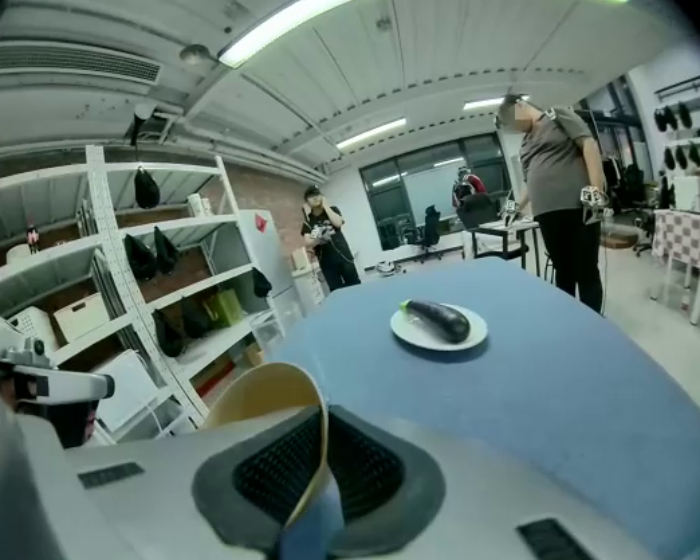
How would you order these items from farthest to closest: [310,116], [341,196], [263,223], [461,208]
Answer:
1. [341,196]
2. [310,116]
3. [461,208]
4. [263,223]

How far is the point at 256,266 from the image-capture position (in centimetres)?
156.6

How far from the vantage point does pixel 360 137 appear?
3031mm

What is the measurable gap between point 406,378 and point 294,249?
336.3 centimetres

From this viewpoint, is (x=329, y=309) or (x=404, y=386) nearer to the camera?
(x=404, y=386)

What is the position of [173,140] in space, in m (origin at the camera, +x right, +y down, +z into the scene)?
(-1.597, -1.388, 1.315)

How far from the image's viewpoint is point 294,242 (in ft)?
11.216

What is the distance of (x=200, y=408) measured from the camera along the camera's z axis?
813 millimetres

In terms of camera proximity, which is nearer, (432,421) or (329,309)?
(432,421)

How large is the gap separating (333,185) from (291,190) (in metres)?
1.530

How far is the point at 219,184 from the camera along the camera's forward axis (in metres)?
2.102

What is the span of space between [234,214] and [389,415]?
171.9cm

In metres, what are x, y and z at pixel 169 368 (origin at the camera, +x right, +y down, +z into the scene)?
(-0.924, 0.437, 0.736)

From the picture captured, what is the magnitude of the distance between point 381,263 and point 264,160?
282.2 centimetres

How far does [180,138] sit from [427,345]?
2511 millimetres

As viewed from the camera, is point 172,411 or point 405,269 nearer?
point 172,411

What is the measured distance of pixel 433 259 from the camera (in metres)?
4.257

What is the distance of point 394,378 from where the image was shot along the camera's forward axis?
24.1 cm

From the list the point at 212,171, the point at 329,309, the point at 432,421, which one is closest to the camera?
the point at 432,421

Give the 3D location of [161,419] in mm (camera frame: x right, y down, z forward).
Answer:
(-1221, 887, 791)

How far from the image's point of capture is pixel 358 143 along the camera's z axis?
407.9 cm

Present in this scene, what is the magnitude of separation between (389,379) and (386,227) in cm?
504.8

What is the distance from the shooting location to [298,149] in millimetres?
3056
